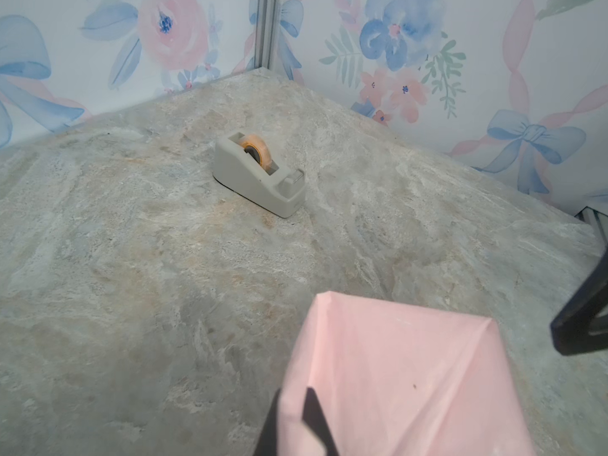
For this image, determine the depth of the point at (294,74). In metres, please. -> Approx. 0.699 metres.
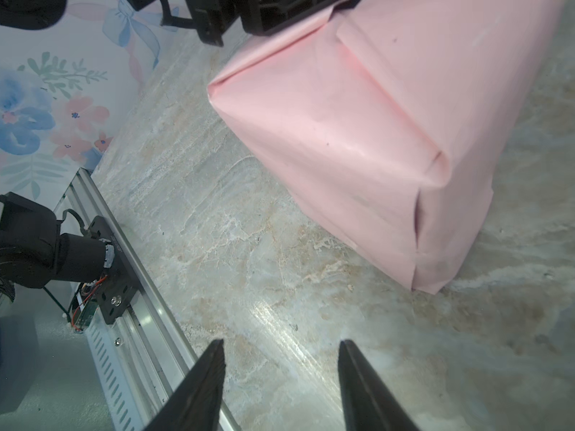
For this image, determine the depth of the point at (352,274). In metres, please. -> Approx. 0.206 metres.
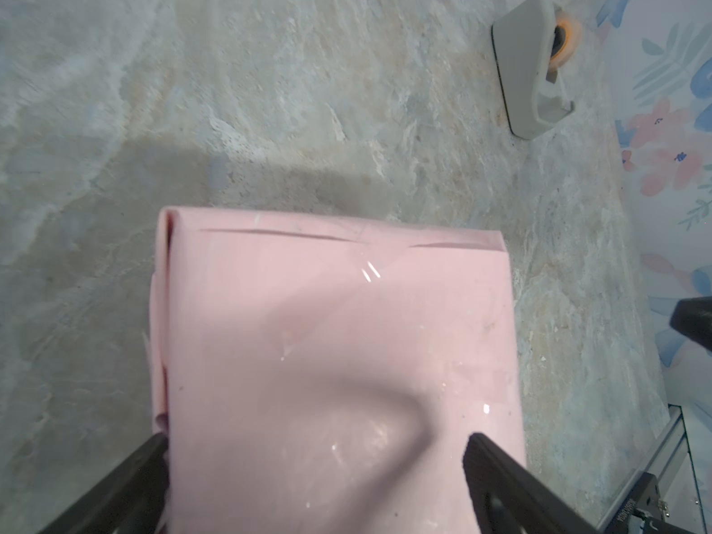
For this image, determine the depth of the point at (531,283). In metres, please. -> Approx. 0.336 metres.
